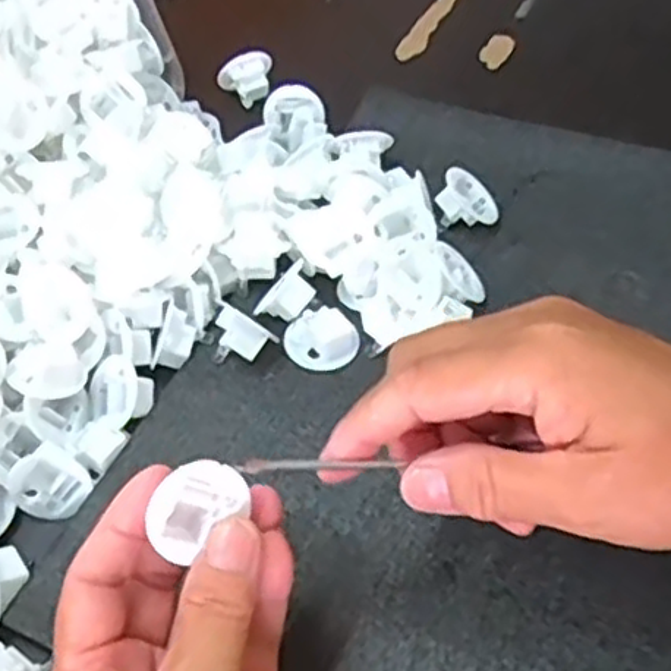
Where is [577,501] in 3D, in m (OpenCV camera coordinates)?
(0.067, 0.046, 0.249)

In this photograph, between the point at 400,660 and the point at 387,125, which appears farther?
the point at 387,125

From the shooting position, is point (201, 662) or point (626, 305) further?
point (626, 305)

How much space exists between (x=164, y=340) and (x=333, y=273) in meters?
0.082

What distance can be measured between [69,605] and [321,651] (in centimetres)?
9.4

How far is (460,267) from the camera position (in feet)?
1.359

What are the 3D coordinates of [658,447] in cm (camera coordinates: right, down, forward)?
(8.7, 3.0, 24.4)

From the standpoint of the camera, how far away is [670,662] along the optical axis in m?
0.306

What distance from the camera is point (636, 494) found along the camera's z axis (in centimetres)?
24.5

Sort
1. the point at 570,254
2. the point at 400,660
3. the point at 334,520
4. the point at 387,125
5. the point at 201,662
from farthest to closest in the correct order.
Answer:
the point at 387,125 → the point at 570,254 → the point at 334,520 → the point at 400,660 → the point at 201,662

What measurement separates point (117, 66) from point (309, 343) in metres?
0.185

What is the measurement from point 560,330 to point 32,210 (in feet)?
0.885

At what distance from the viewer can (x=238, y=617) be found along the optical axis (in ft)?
0.868

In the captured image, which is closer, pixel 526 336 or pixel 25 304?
pixel 526 336

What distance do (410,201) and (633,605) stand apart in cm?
20.0

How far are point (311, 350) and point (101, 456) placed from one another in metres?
0.100

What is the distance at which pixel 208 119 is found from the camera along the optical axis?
0.516 m

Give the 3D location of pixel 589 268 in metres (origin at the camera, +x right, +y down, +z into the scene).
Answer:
(0.120, -0.032, 0.428)

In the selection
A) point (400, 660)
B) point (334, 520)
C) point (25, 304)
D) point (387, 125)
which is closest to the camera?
point (400, 660)

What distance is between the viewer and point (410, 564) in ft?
1.109

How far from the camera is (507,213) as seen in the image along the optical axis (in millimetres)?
450

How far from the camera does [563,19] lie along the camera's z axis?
560 mm

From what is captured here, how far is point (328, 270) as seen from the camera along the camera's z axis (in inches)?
16.13
